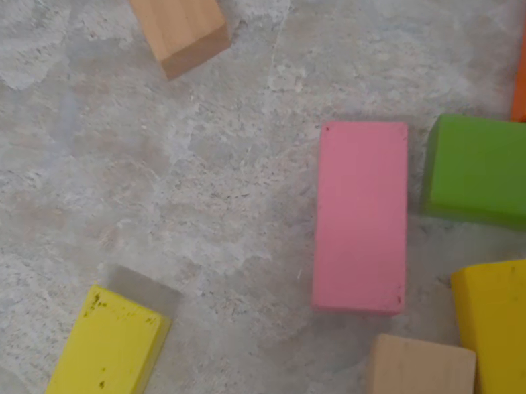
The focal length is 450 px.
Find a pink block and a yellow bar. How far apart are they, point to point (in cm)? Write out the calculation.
Pink block: at (359, 263), depth ≈ 15.0 cm
Yellow bar: at (117, 333), depth ≈ 15.8 cm
Offset in the image plane ≈ 8.5 cm
Depth offset = 15.8 - 15.0 = 0.8 cm
Total distance = √(offset in the image plane² + depth offset²) = √(8.5² + 0.8²) = 8.5 cm
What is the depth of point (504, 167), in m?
0.15
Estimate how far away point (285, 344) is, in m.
0.16
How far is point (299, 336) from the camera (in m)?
0.16
